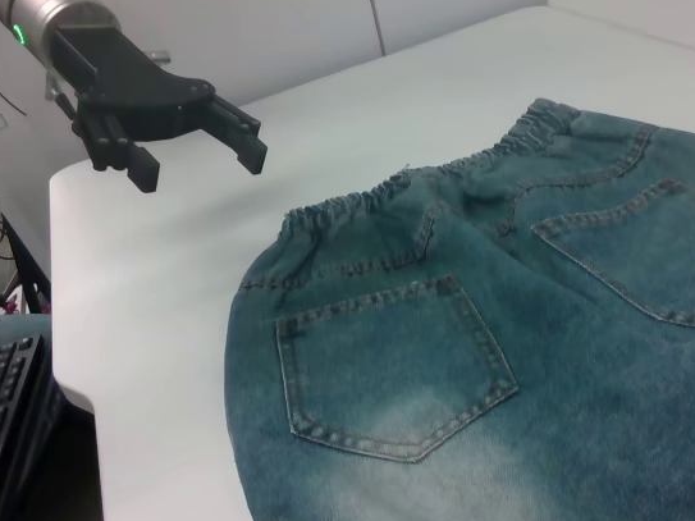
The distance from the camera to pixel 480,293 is 45.9 centimetres.
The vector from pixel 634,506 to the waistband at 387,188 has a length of 30.8 centimetres.
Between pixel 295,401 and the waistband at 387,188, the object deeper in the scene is the waistband at 387,188.
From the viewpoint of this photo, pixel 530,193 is 52.9 centimetres away.
